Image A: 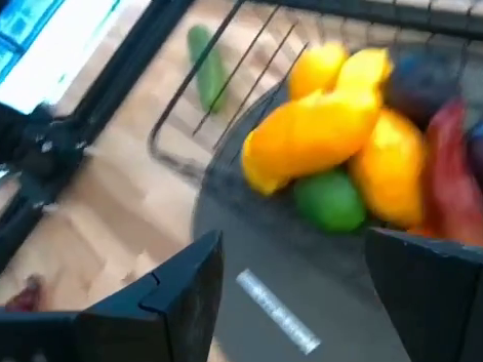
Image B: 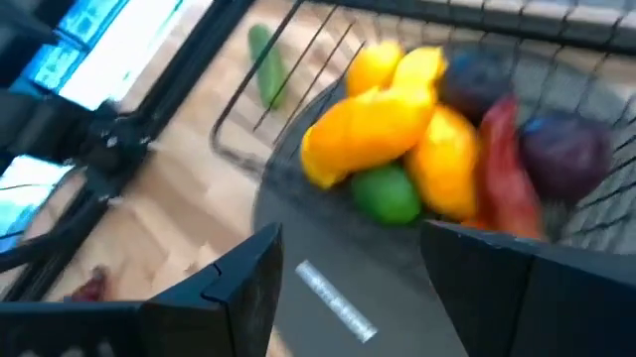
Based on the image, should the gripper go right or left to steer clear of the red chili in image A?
left
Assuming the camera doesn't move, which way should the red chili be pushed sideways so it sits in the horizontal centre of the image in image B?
left
